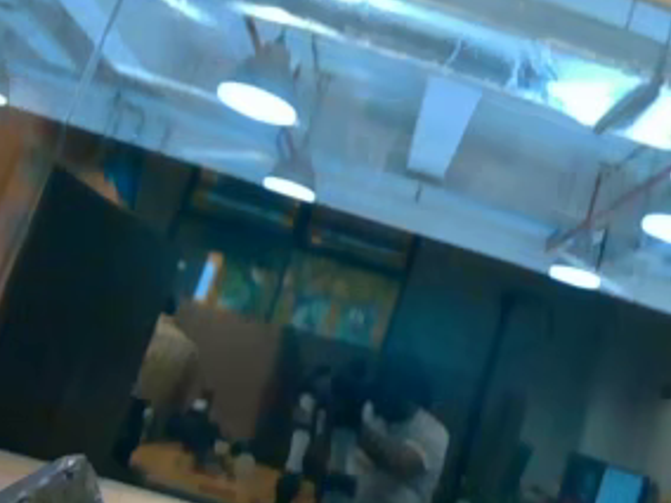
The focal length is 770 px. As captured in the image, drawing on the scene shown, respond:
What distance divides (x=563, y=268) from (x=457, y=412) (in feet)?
0.870

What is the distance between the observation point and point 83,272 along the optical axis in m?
1.114

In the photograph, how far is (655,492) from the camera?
1.021 metres

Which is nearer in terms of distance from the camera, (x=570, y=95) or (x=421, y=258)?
(x=421, y=258)

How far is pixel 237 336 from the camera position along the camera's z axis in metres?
1.089

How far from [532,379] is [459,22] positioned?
0.581m

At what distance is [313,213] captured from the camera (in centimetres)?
111.5

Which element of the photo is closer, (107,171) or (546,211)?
(107,171)

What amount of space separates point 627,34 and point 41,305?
95.6cm

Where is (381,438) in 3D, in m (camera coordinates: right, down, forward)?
(0.066, 0.251, 1.052)

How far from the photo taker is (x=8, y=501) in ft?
0.288

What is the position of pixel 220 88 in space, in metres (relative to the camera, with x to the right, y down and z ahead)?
(-0.164, -0.243, 1.183)

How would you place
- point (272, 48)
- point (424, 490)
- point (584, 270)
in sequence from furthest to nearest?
point (272, 48), point (584, 270), point (424, 490)

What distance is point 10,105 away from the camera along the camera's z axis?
1.145 m

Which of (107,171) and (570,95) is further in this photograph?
(570,95)

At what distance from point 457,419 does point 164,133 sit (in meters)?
0.583

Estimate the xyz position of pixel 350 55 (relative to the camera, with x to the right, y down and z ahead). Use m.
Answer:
(0.027, -0.303, 1.192)

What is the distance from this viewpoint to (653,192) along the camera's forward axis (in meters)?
1.217

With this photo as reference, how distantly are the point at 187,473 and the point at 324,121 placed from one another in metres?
0.527

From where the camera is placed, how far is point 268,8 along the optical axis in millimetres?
1208

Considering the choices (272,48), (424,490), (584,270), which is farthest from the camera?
(272,48)

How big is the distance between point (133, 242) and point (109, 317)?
4.15 inches

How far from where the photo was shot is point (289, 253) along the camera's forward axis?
3.630 ft
